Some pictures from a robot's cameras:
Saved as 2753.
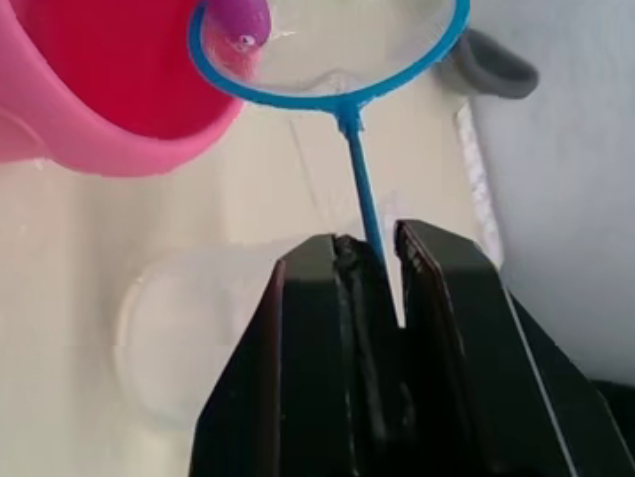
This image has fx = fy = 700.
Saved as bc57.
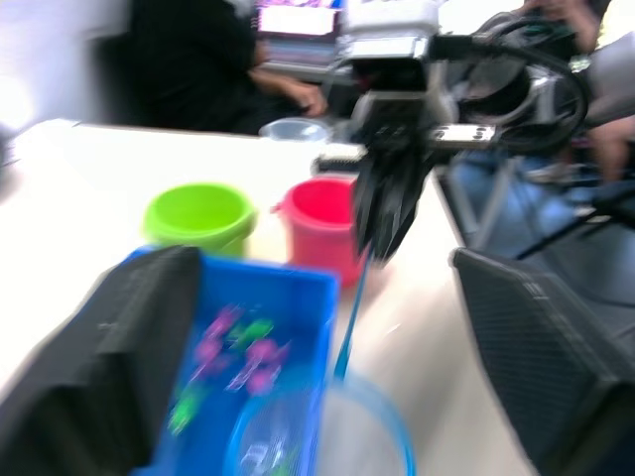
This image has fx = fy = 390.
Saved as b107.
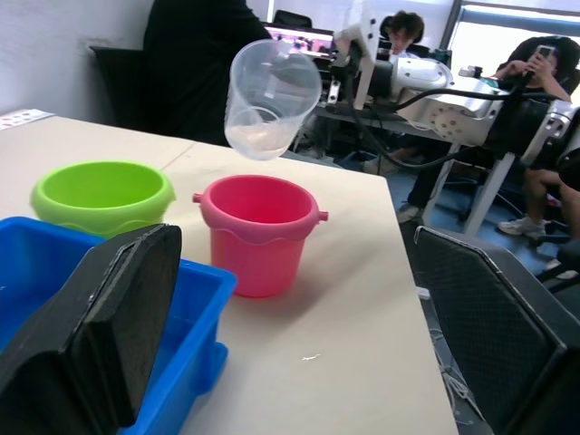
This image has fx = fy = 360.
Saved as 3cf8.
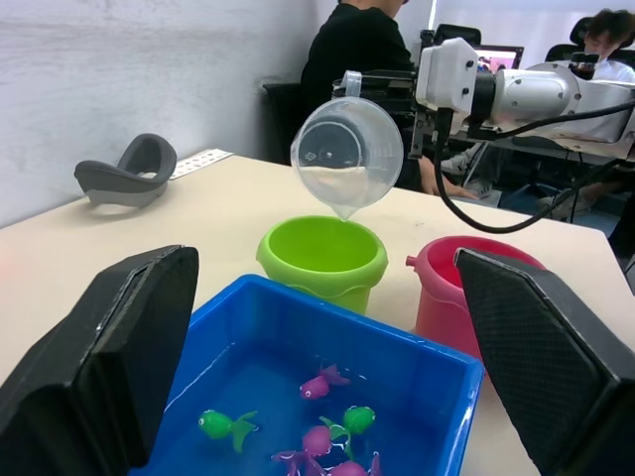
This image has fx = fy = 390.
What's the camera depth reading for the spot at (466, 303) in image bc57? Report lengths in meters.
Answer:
0.091
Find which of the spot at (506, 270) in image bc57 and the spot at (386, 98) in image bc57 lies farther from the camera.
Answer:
spot at (386, 98) in image bc57
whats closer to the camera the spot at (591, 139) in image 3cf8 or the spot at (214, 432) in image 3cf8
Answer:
spot at (214, 432) in image 3cf8
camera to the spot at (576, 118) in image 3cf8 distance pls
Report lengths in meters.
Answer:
0.318
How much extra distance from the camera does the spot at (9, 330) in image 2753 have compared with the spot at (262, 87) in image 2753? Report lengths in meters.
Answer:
0.082
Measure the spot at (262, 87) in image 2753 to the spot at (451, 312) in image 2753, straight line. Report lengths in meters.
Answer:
0.114
